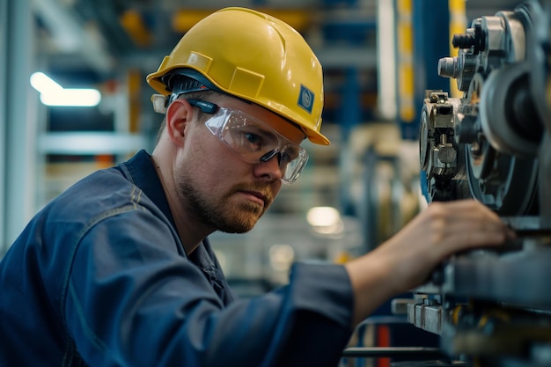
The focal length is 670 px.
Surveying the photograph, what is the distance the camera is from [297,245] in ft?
32.3

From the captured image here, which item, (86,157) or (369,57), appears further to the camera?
(86,157)

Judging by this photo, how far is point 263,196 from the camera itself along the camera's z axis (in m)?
1.78

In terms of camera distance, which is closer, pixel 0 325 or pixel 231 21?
pixel 0 325

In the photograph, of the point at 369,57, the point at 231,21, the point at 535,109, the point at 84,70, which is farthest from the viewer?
the point at 84,70

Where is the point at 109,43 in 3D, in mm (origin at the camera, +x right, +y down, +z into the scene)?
(-1914, -1614, 7691)

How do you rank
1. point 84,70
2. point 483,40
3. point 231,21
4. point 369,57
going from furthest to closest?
point 84,70, point 369,57, point 231,21, point 483,40

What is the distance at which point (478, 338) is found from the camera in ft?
2.90

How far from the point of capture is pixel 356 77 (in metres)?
8.96

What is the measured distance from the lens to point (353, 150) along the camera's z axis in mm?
8688

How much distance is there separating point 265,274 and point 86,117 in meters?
4.25

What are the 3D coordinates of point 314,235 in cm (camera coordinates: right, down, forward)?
(59, 78, 1008)

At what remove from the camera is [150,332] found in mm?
1084

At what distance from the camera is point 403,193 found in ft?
17.2

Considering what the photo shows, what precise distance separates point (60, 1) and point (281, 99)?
5.42m

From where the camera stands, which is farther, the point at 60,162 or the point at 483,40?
the point at 60,162

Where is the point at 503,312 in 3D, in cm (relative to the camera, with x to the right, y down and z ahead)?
(37, 21, 108)

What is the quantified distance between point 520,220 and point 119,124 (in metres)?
7.93

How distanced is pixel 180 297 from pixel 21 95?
12.9ft

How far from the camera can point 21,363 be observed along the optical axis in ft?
4.98

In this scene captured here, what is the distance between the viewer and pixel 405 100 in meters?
4.71

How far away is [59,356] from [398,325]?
5.83 ft

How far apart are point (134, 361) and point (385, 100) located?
474 cm
